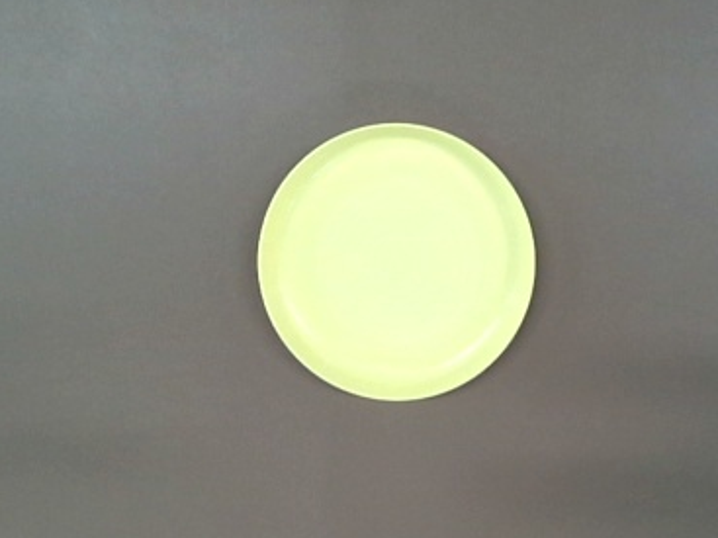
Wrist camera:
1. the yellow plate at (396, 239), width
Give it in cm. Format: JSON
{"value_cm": 18.7}
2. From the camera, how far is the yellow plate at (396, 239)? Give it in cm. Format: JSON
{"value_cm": 51.7}
